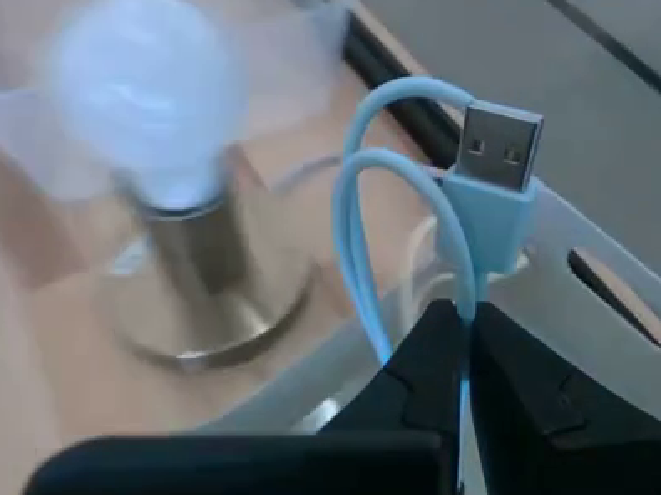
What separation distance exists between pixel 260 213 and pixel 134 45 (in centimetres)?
13.4

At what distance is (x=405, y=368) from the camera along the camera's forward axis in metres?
0.076

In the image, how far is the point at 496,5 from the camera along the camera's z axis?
70.01 inches

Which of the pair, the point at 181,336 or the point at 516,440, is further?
the point at 181,336

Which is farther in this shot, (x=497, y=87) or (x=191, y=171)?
(x=497, y=87)

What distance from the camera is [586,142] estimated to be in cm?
144.7

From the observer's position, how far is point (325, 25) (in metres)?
0.291

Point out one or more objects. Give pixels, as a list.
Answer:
- light blue USB cable (494,223)

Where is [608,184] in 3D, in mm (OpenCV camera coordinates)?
(741, -167, 1369)

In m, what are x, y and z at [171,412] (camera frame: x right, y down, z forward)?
(-0.067, 0.071, 0.251)

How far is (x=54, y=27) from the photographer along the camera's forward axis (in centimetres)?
38.5

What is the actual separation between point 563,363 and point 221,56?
5.33 inches

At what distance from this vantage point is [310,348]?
10.38 inches

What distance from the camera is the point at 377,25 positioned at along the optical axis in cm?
36.5

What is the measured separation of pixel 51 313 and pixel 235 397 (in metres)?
0.097

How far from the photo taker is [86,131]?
165 mm

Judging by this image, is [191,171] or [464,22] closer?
[191,171]

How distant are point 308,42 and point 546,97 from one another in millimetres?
1447
